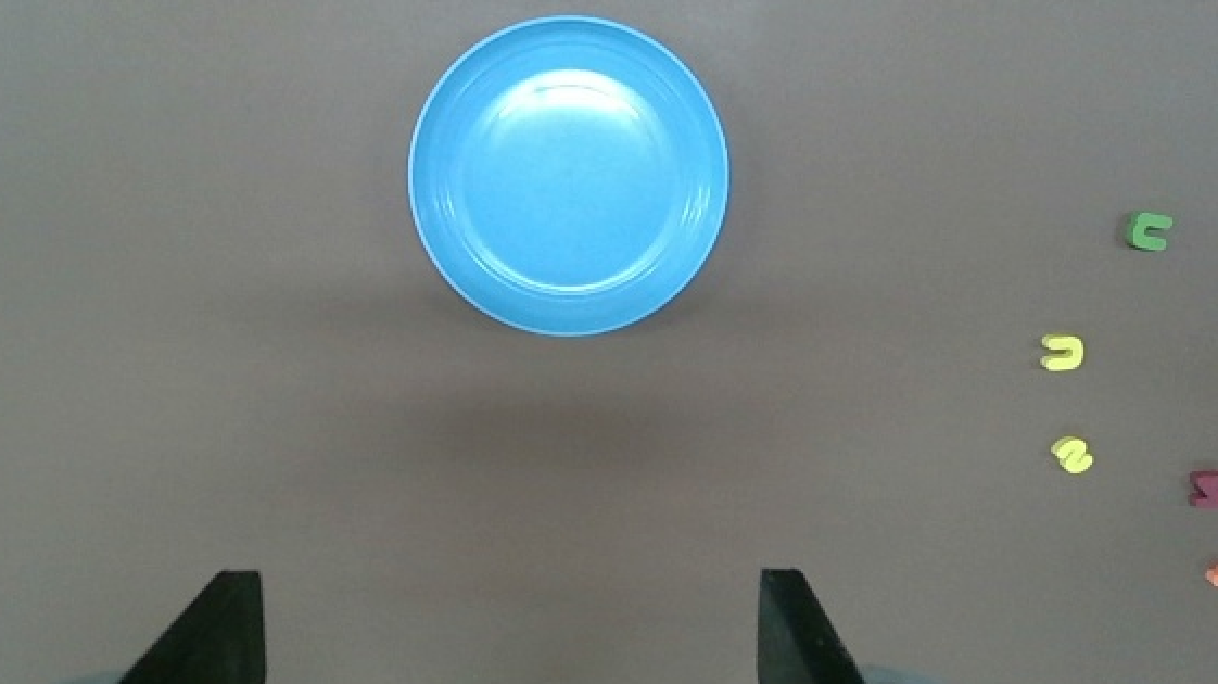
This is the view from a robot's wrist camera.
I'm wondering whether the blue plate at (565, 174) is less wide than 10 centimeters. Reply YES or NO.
NO.
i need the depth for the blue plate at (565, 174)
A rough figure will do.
Approx. 53 centimeters.
